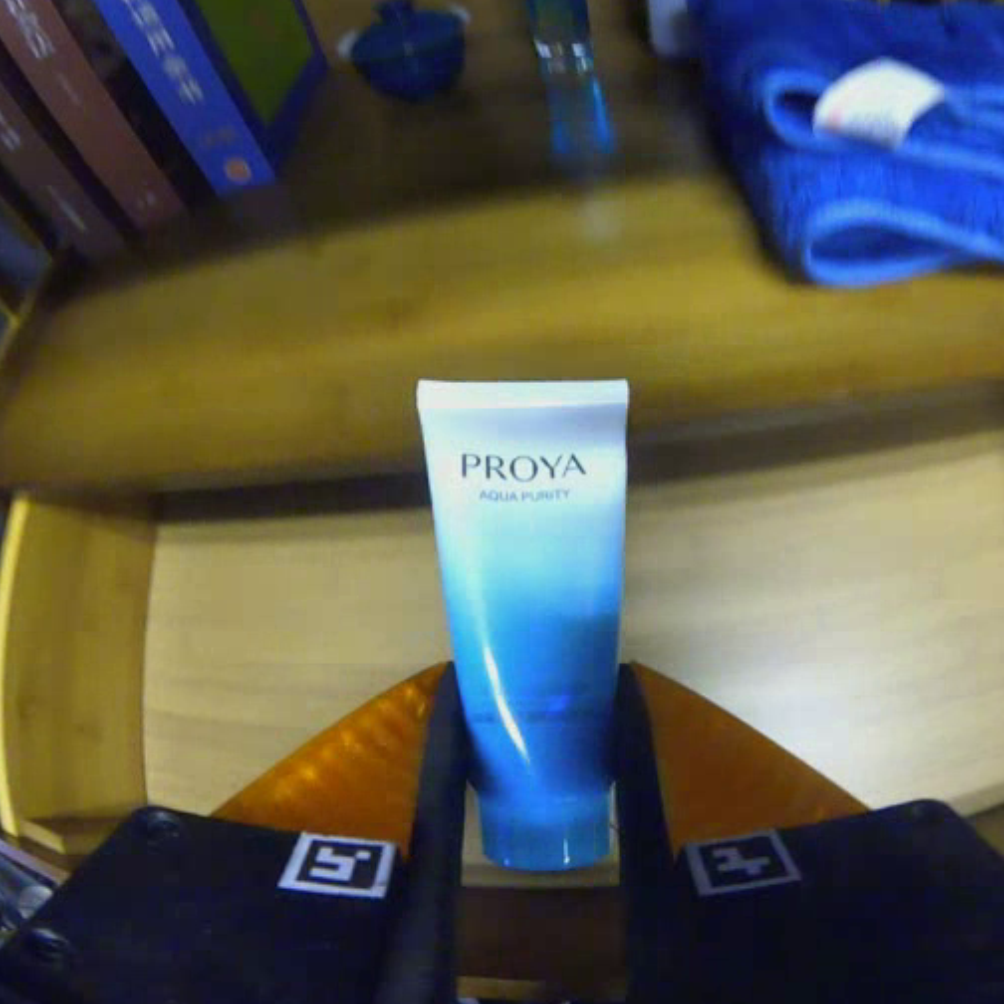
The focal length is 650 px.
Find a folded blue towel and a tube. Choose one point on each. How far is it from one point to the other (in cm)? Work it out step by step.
Folded blue towel: at (921, 142), depth: about 17.1 cm
Tube: at (530, 582), depth: about 12.0 cm
Offset in the image plane: about 18.9 cm
Depth offset = 17.1 - 12.0 = 5.1 cm
Distance = sqrt(offset in the image plane^2 + depth offset^2) = sqrt(18.9^2 + 5.1^2) = 19.6 cm
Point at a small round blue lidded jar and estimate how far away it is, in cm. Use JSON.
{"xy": [409, 46], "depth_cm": 27.5}
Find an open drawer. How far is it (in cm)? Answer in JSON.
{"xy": [90, 630], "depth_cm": 25.0}
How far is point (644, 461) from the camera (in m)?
0.312
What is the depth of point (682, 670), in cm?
26.1
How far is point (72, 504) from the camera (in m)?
0.258
